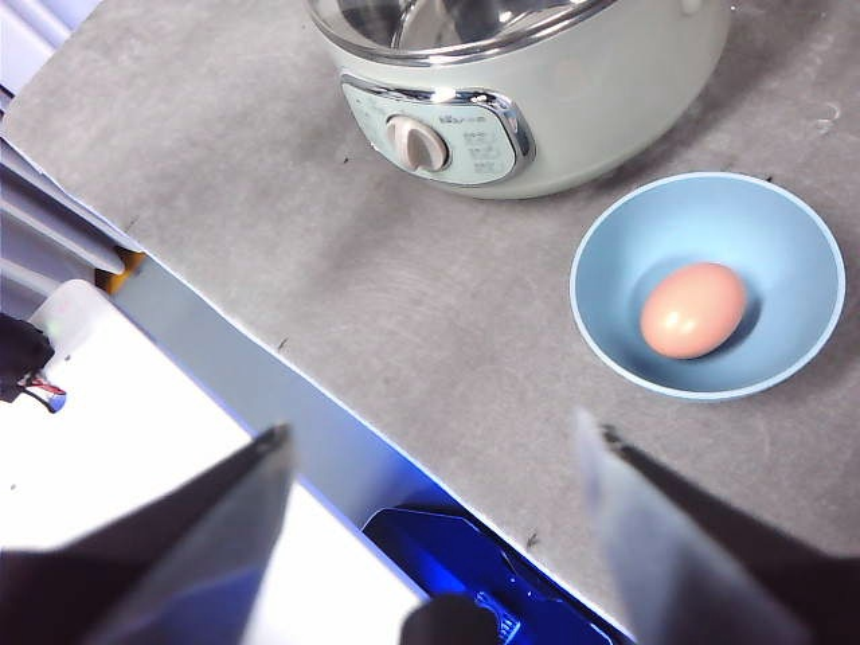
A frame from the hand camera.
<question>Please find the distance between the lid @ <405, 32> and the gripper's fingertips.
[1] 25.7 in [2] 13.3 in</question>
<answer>[2]</answer>
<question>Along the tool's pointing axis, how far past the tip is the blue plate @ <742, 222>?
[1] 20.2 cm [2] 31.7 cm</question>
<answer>[1]</answer>
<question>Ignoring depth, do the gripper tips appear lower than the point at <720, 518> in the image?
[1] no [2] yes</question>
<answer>[1]</answer>
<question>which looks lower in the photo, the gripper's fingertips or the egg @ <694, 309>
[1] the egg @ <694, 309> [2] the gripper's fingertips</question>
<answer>[2]</answer>
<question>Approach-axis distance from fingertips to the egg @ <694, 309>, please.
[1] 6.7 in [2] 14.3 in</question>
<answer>[1]</answer>
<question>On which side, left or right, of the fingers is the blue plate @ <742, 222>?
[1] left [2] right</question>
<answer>[2]</answer>
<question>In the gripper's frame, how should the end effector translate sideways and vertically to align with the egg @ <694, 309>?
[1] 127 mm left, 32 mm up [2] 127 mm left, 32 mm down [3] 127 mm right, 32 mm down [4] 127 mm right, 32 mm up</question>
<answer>[3]</answer>
